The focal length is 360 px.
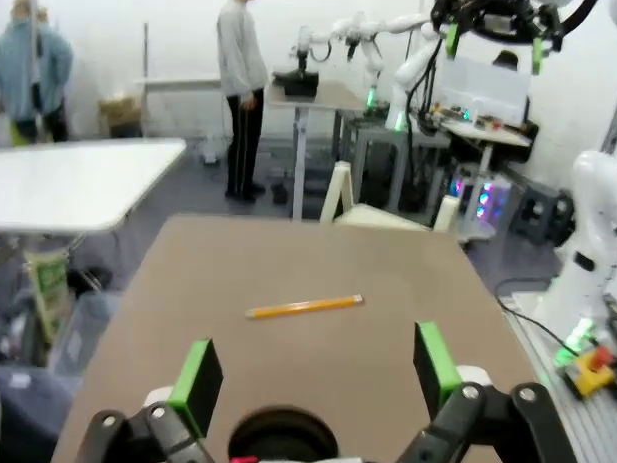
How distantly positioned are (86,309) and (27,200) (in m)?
0.900

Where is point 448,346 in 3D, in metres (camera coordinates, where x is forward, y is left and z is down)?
(0.471, -0.198, 0.162)

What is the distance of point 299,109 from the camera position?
6.980 ft

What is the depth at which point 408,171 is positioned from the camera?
8.460ft

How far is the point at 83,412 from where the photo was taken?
1.056ft

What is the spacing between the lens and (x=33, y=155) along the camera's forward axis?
3.331 ft

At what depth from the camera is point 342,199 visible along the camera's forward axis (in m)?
1.336

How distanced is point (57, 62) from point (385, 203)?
8.178ft

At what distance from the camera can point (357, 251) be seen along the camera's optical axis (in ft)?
2.166

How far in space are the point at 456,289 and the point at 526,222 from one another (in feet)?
8.496

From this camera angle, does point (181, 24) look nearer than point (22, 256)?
No

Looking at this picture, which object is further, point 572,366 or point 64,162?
point 64,162

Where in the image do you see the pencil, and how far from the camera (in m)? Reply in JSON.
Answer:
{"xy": [304, 308], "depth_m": 0.512}

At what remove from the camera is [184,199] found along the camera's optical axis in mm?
2744

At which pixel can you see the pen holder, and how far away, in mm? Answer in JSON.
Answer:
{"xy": [283, 435], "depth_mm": 268}

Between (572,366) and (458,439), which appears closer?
(458,439)

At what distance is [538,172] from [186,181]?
3430 millimetres

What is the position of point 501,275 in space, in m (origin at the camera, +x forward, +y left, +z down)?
(2.164, -1.280, 0.287)

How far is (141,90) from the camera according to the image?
306.2 cm
